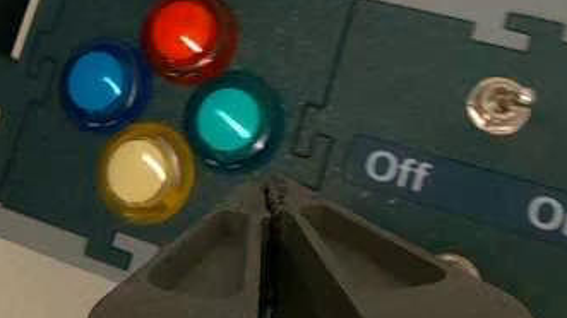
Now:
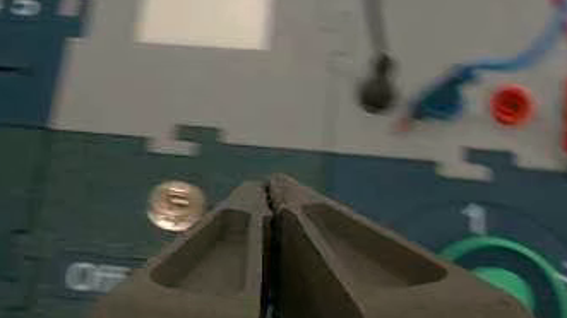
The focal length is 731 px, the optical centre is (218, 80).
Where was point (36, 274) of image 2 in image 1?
[331, 155]
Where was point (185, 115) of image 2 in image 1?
[522, 2]
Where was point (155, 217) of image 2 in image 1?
[477, 116]
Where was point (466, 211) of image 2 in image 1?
out of view
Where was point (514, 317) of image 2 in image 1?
on the gripper
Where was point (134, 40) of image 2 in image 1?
out of view
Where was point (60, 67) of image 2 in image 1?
out of view
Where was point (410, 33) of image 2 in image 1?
out of view
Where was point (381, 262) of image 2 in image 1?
on the gripper
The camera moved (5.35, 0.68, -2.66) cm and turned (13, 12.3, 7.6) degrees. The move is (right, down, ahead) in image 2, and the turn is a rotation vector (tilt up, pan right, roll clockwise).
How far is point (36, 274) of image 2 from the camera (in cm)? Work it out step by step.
In image 1: (331, 155)
Lens distortion: small
Without the rotation = (331, 155) rotated by (-13, -12.3, -7.6) degrees = (195, 322)
Shift in x = 195 − 36 = 159 px
Pixels from centre = 195 − 218 = -23 px
Depth = (focal length × move right − pixels from centre × move ahead) / shift = (731 × 5.35 − (-23) × (-2.66)) / 159 = (3910.85 − 61.18) / 159 = 3849.67 / 159 = 24.2 cm
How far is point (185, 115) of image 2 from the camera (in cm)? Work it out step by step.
In image 1: (522, 2)
Lens distortion: small
Without the rotation = (522, 2) rotated by (-13, -12.3, -7.6) degrees = (349, 141)
Shift in x = 349 − 185 = 164 px
Pixels from centre = 349 − 218 = 131 px
Depth = (focal length × move right − pixels from centre × move ahead) / shift = (731 × 5.35 − 131 × (-2.66)) / 164 = (3910.85 − (-348.46)) / 164 = 4259.31 / 164 = 26.0 cm
